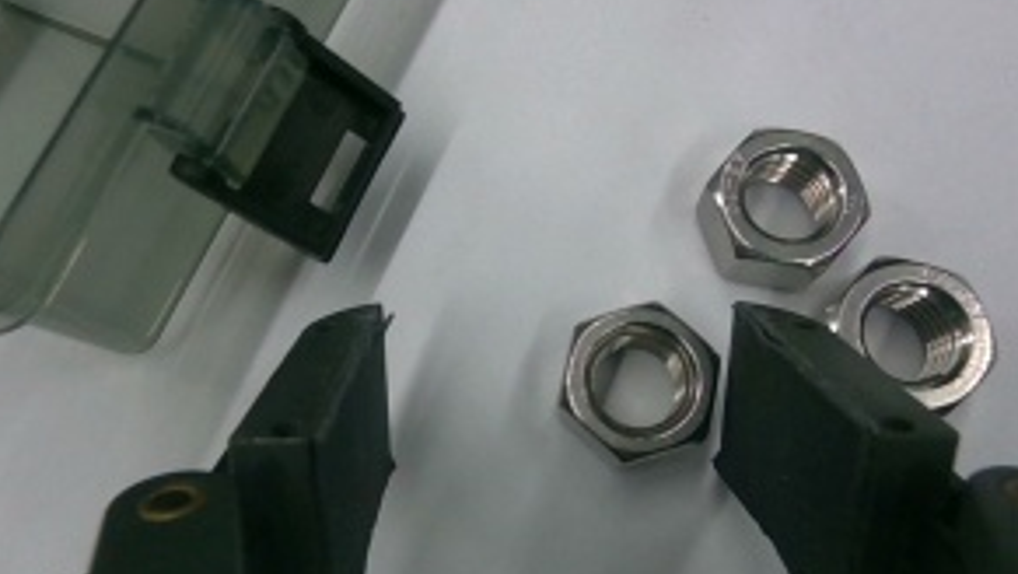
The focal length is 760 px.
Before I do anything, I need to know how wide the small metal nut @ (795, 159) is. 20 millimetres
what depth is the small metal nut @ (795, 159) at 111 millimetres
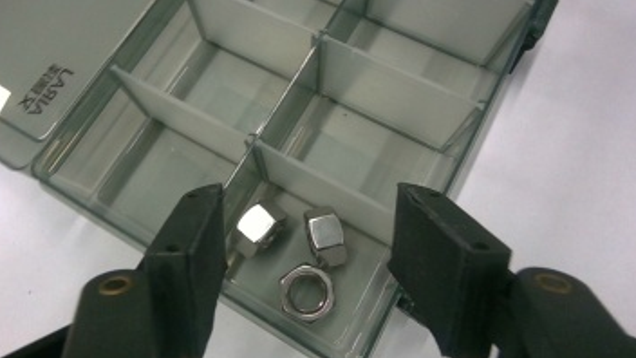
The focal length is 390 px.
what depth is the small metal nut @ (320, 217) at 156 millimetres
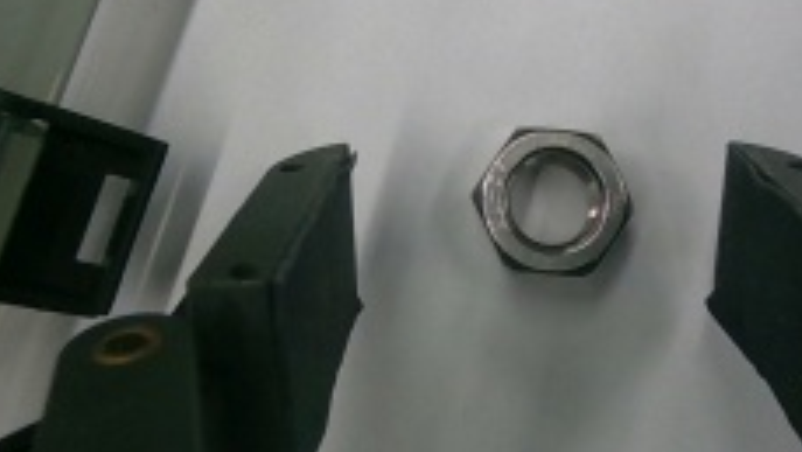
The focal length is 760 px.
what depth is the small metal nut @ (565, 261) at 108 millimetres
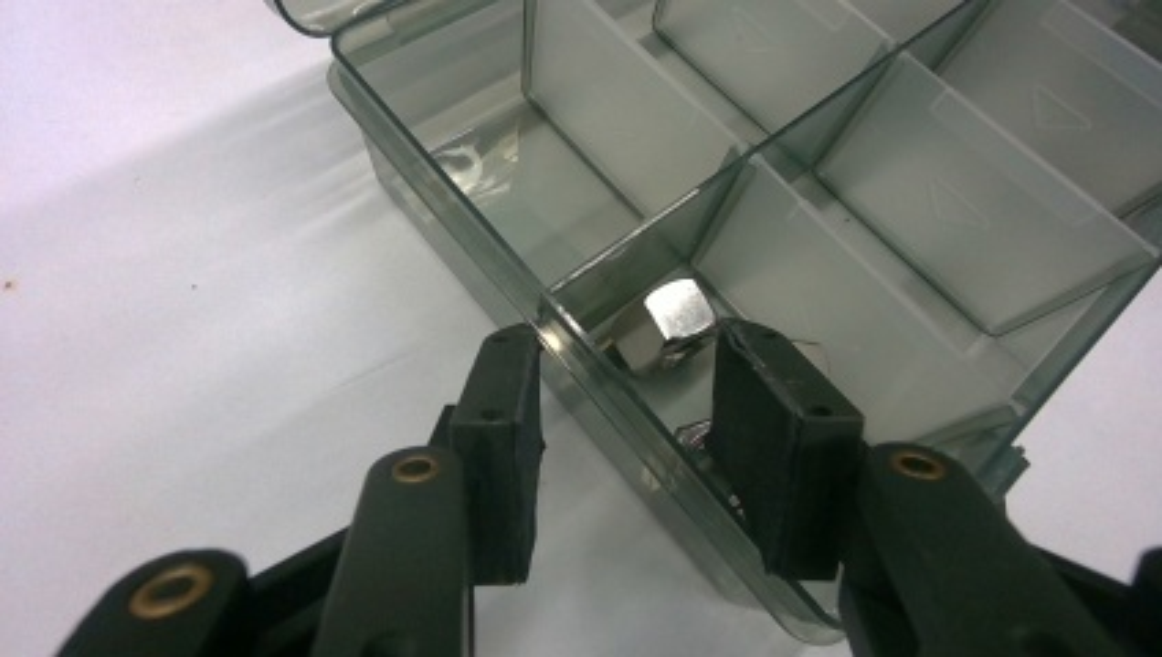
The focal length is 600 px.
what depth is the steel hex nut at 116 millimetres
